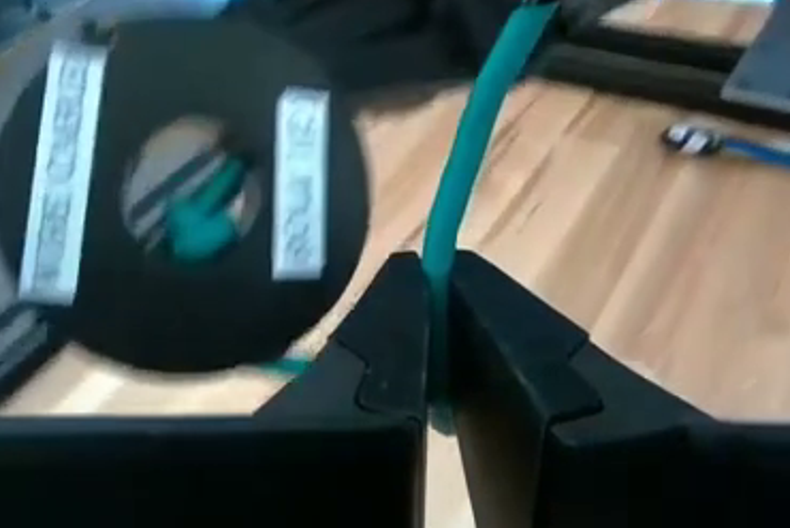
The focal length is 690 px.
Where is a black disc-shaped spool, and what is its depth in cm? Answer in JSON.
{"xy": [167, 315], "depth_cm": 12.0}
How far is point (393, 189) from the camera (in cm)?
50.3
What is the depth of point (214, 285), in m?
0.12
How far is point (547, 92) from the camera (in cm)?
56.1
